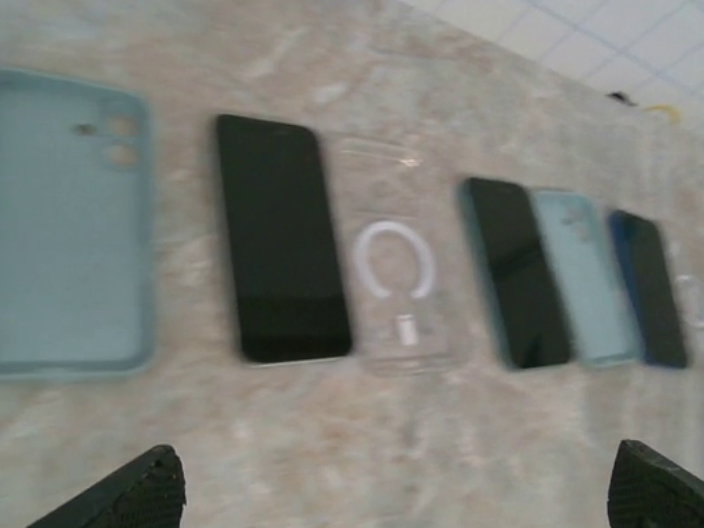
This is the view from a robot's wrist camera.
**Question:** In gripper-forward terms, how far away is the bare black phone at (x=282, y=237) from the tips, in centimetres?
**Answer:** 20.8 cm

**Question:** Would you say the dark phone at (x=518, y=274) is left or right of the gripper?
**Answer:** right

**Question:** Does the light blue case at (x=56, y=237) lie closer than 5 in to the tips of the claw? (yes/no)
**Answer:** no

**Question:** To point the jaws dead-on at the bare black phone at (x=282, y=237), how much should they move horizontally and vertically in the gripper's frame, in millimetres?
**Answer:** left by 62 mm, then down by 40 mm

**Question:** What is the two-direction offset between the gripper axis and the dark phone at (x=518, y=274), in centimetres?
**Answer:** right by 9.1 cm, then down by 9.9 cm

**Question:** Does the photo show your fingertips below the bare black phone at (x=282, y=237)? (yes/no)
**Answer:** yes

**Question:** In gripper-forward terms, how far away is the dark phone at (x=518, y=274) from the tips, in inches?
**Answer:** 11.1 in

